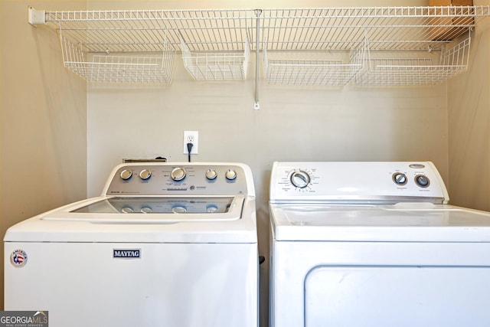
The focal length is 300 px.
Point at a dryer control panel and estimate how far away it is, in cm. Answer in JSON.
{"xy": [357, 183], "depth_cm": 118.1}
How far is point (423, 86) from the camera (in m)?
1.466
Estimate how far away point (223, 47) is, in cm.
148.5
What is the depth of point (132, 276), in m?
0.759
